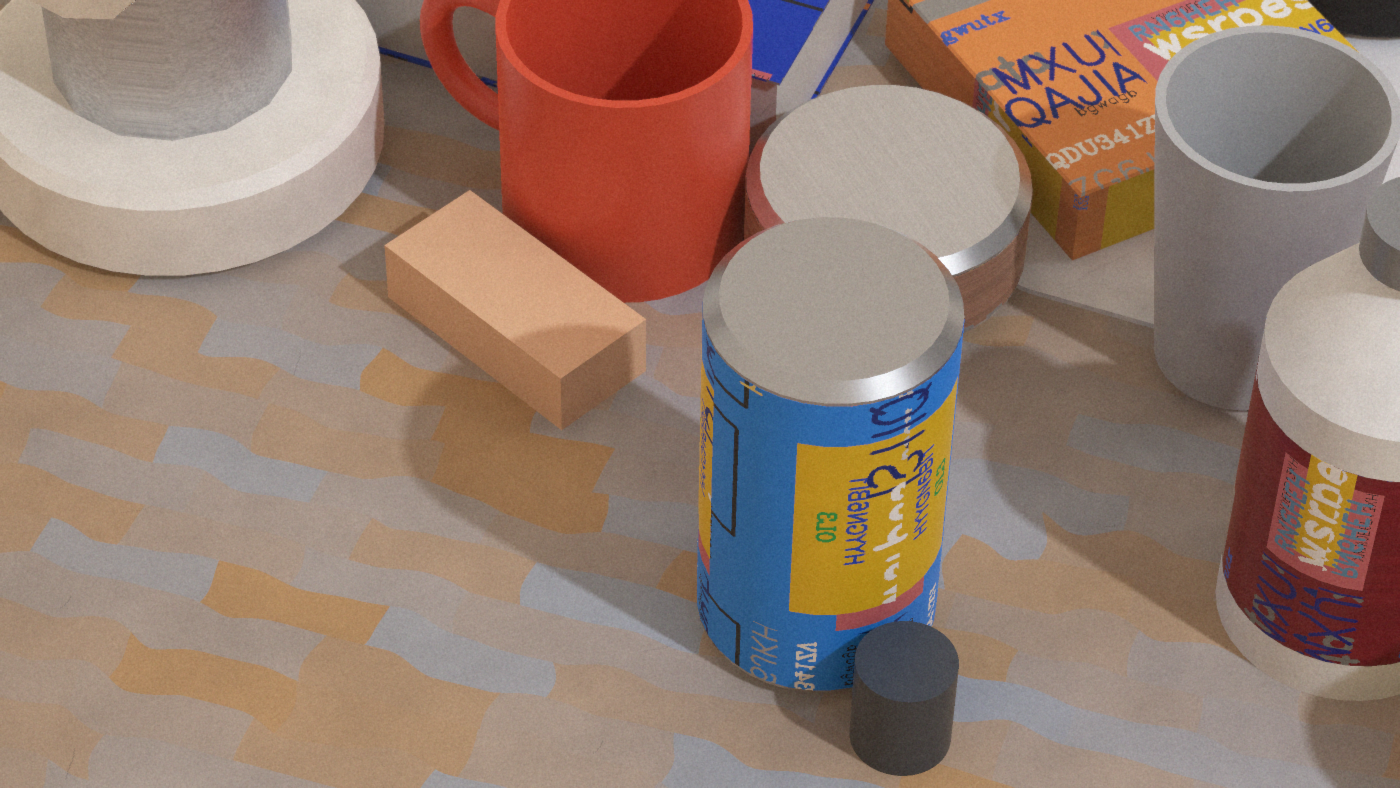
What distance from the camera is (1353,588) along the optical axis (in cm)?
91.8

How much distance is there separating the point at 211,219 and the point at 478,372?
91 millimetres

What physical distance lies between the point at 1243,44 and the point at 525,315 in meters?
0.22

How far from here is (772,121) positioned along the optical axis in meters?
1.08

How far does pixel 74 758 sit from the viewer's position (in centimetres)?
93.2

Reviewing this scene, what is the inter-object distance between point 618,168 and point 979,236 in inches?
4.20

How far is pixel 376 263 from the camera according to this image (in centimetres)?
106.1

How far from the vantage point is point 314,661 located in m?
0.96

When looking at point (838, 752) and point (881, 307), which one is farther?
point (838, 752)

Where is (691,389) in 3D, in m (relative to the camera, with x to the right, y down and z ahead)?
(-0.002, -0.001, 1.027)

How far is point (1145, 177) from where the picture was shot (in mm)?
1052

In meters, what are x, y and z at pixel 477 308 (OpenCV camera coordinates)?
(-0.065, -0.025, 1.018)

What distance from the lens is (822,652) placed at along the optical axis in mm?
933

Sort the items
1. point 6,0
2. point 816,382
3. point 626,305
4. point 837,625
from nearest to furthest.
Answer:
point 816,382 → point 837,625 → point 626,305 → point 6,0

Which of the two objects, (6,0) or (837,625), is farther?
(6,0)

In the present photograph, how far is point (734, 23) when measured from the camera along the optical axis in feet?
3.40

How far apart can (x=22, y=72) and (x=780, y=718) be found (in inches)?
12.48

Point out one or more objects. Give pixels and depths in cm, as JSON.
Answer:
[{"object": "cylinder", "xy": [903, 698], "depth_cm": 91.0}, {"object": "mug", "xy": [612, 160], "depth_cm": 100.9}]
